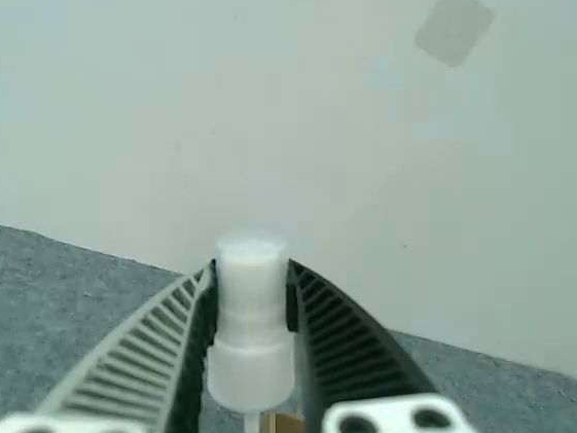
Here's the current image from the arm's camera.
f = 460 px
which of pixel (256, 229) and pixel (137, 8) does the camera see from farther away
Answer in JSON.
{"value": "pixel (256, 229)"}

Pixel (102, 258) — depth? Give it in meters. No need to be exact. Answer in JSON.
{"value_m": 0.51}

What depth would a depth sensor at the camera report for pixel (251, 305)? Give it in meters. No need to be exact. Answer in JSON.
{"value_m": 0.13}

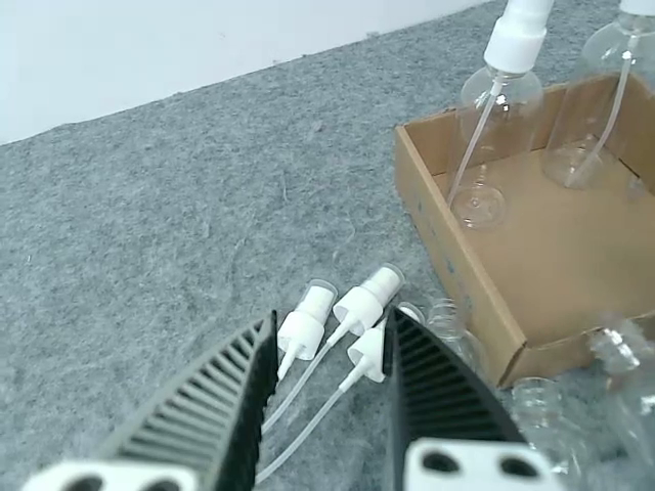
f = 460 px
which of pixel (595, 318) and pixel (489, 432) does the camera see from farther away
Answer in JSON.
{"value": "pixel (595, 318)"}

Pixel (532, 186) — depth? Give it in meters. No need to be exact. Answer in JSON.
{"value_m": 0.30}

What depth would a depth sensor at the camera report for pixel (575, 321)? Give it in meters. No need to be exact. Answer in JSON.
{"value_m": 0.24}

